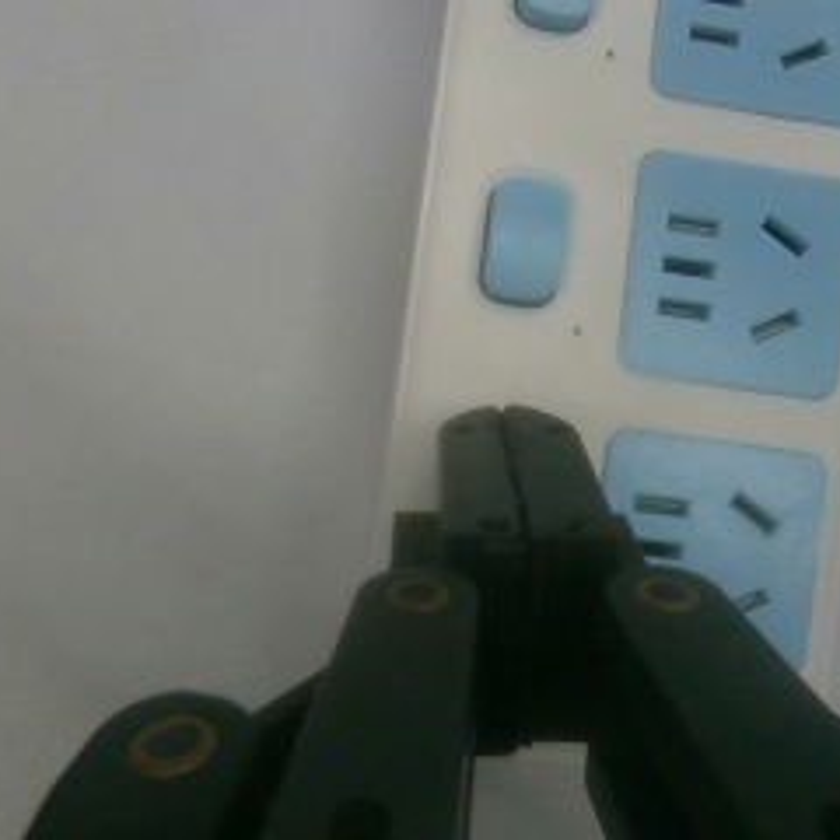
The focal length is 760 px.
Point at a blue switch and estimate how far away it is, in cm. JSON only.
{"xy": [523, 253], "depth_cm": 11.0}
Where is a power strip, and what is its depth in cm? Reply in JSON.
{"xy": [649, 229], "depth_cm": 11.3}
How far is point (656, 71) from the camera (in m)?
0.114
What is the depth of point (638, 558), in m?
0.078
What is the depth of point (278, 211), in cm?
13.9
